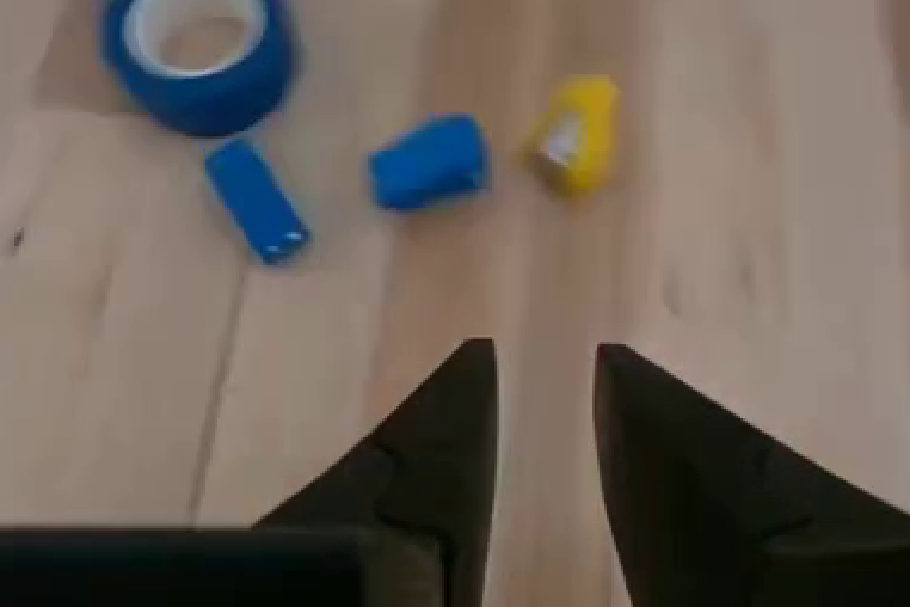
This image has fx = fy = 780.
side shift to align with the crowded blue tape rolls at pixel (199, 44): 11 centimeters to the left
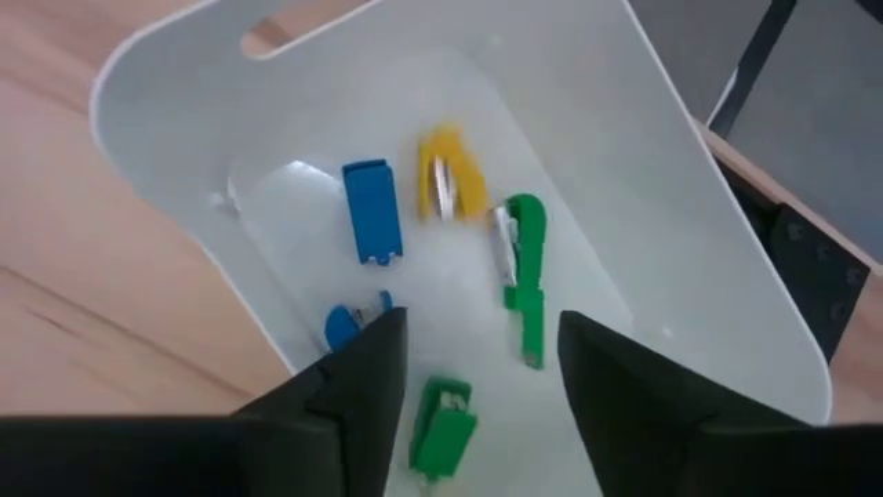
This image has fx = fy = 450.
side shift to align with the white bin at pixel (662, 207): 7 centimeters to the right
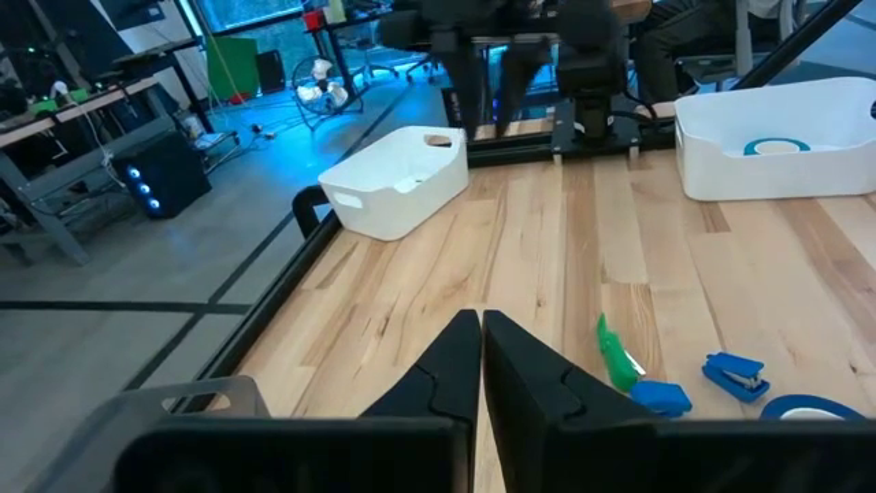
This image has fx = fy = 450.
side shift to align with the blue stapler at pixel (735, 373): 19 centimeters to the right
